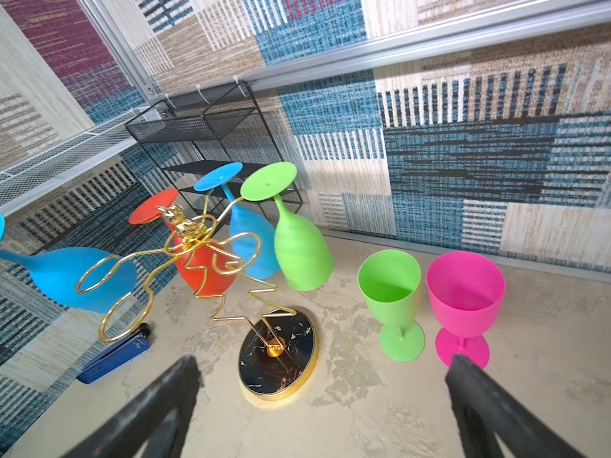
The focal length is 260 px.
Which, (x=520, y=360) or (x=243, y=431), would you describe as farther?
(x=243, y=431)

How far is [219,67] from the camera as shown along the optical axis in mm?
574

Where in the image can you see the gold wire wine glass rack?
(183, 230)

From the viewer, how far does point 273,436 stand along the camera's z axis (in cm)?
40.9

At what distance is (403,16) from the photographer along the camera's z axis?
343 millimetres

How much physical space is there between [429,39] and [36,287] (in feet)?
2.96

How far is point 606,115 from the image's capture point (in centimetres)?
29.9

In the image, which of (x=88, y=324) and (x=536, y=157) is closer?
(x=536, y=157)

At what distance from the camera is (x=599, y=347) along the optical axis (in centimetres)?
33.2

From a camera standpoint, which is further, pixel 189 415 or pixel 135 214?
pixel 135 214

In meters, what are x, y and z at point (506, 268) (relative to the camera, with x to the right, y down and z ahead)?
(0.377, 0.070, 0.457)

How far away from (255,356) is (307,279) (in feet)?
0.68

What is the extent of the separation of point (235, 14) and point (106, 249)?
0.63 metres

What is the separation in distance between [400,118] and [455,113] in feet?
0.29

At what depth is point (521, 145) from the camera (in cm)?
36.9

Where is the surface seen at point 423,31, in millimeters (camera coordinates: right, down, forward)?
(144, -225, 302)

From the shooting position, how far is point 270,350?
48.7cm

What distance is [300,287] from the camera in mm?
406
